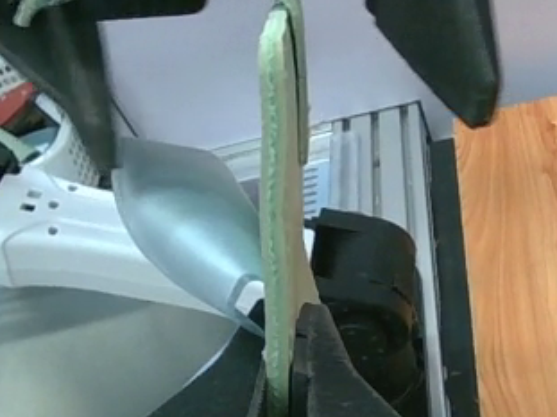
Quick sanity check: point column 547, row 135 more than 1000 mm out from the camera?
nope
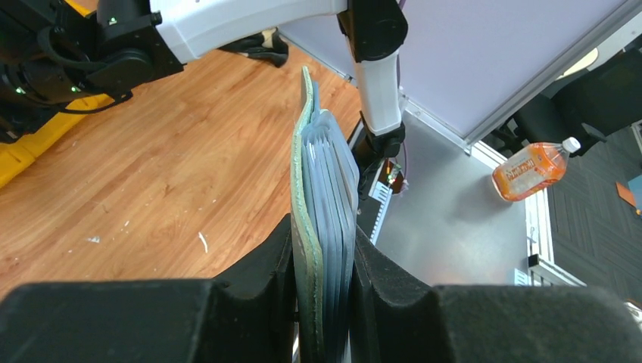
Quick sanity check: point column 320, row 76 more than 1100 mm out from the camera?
nope
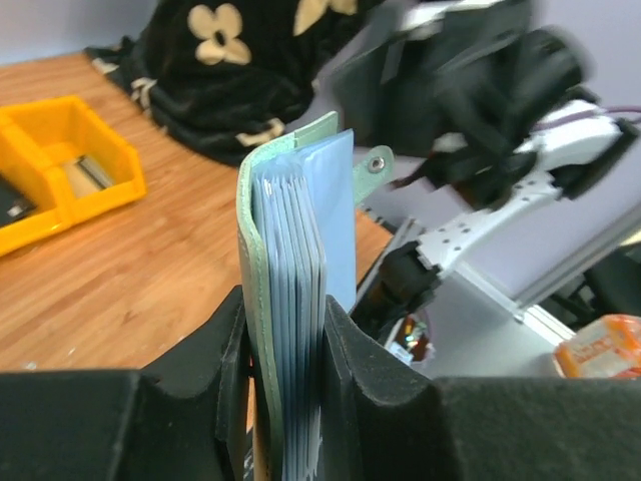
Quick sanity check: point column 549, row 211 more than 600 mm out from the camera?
yep
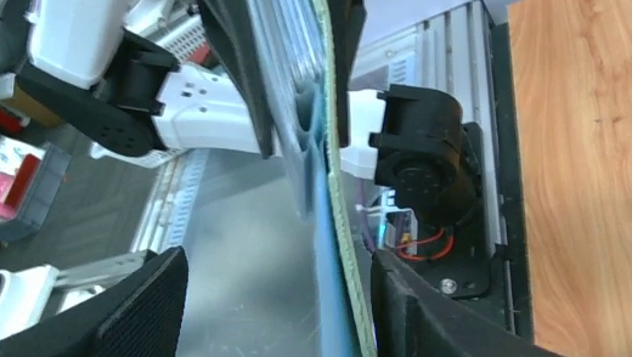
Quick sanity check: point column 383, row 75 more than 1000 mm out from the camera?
nope
